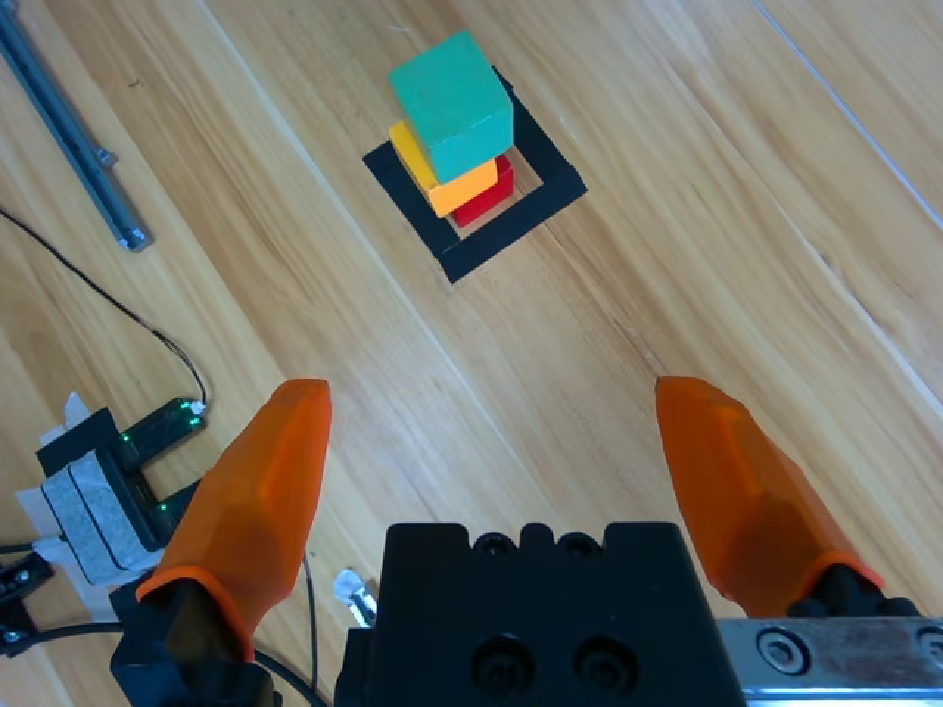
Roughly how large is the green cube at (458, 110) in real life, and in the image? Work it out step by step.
Actual size ≈ 5.1 cm
Edge pixels: (427, 52), (485, 161)
Size in pixels = √((485 - 427)² + (161 - 52)²) = 123 px
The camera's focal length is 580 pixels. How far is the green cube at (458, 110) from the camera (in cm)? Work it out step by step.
Distance = focal length × actual size / size in pixels = 580 × 5.1 / 123 = 24.0 cm
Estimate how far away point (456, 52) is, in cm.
24.3
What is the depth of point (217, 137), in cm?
37.8
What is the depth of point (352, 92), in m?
0.373
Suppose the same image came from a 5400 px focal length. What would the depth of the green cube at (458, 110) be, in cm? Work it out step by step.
Distance = focal length × actual size / size in pixels = 5400 × 5.1 / 123 = 223.9 cm
